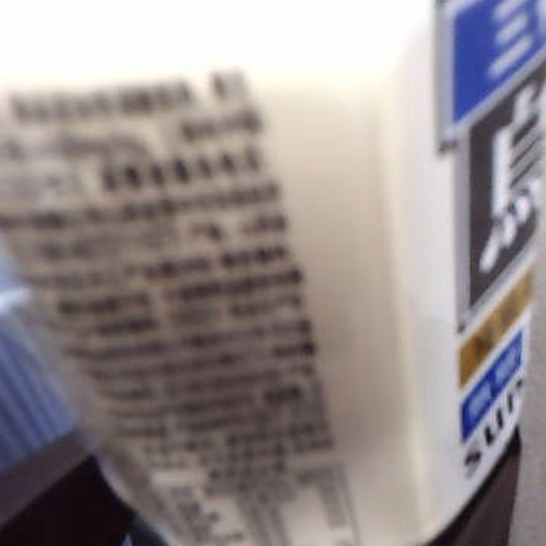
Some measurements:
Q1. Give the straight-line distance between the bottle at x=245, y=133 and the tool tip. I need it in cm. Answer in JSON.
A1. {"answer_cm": 8.7}

